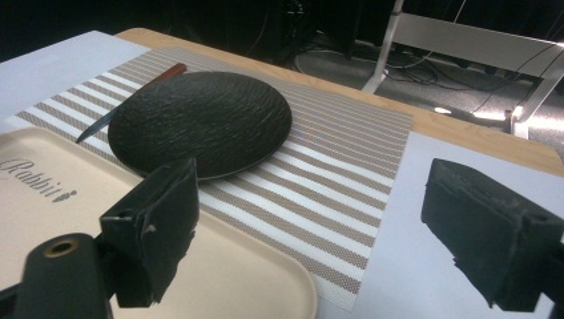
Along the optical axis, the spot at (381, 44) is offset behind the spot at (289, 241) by 1779 mm.
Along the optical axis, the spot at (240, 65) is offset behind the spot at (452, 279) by 284 mm.
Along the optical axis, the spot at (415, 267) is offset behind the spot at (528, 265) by 178 mm.
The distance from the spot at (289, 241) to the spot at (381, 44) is 2104 mm.
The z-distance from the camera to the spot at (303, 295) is 217 mm.
